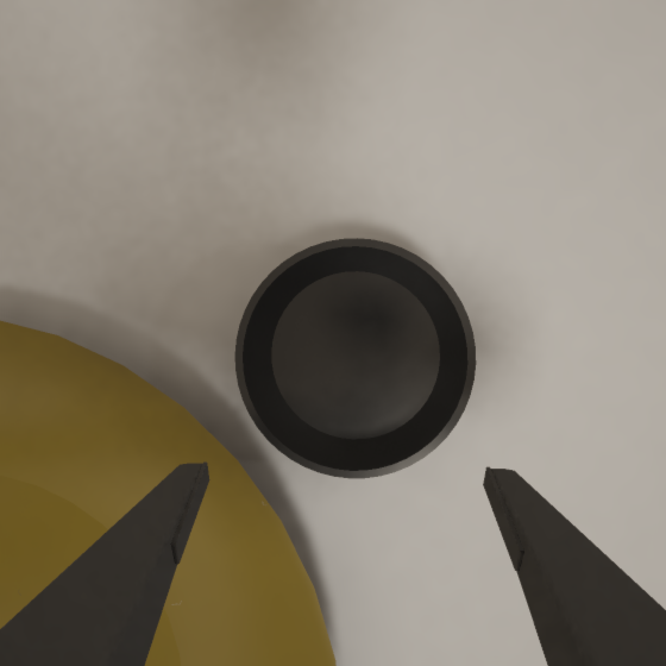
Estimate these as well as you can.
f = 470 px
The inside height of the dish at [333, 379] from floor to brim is 1.3 cm.
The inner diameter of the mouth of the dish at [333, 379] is 6.7 cm.
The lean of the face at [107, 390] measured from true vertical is 78 degrees.
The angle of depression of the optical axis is 85 degrees.
